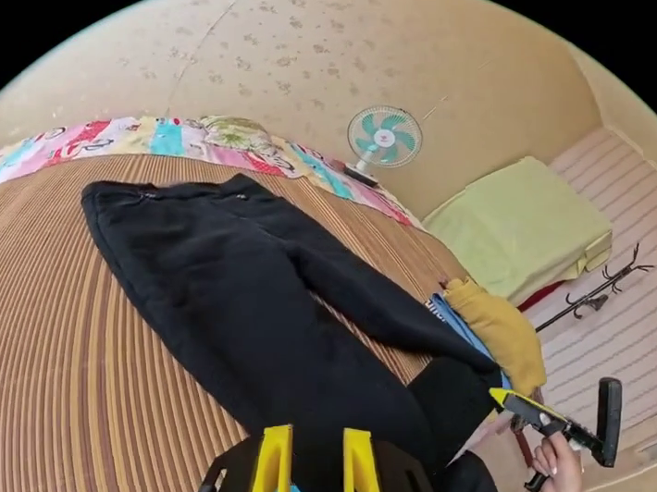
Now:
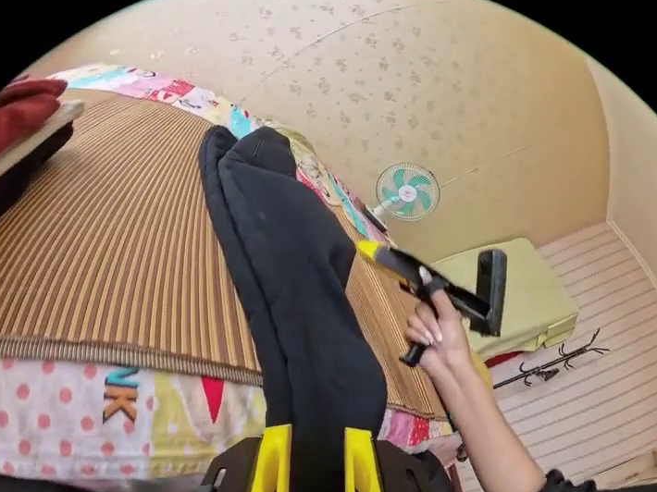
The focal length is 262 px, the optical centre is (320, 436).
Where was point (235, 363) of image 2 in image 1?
out of view
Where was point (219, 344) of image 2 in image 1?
out of view
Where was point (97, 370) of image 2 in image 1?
out of view
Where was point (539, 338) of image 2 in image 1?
[580, 263]
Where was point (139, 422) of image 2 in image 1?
out of view
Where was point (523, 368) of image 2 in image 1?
[570, 300]
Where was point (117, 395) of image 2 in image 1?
out of view
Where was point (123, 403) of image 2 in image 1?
out of view
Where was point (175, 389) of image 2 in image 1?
out of view
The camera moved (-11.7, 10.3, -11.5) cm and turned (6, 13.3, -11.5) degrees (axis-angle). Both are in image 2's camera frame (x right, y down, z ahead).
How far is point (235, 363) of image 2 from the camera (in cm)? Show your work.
In image 1: out of view, so can't triangulate
Estimated depth: about 22.2 cm
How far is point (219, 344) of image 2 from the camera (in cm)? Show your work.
In image 1: out of view, so can't triangulate
Estimated depth: about 21.3 cm
